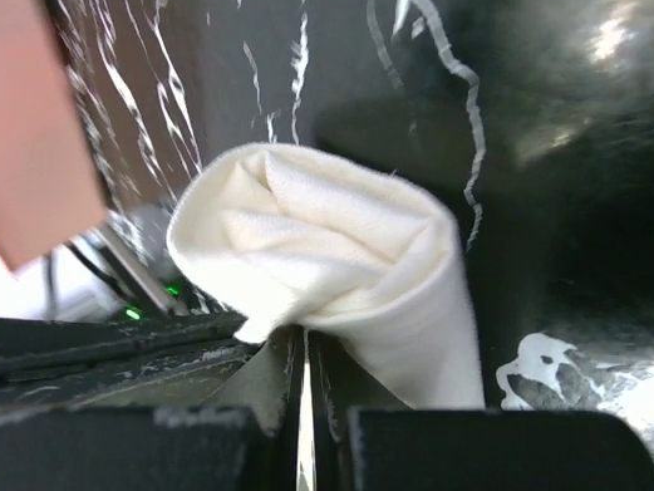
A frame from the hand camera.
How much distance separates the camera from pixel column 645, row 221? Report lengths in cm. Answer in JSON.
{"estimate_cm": 7.8}

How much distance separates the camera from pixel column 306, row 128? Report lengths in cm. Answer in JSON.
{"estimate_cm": 13.4}

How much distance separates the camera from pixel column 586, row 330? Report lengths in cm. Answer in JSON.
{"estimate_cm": 9.6}

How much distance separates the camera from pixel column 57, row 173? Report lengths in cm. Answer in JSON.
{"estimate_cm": 32.3}

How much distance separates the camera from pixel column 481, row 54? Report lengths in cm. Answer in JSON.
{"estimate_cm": 8.6}

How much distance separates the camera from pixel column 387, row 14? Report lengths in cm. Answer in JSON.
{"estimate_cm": 9.6}

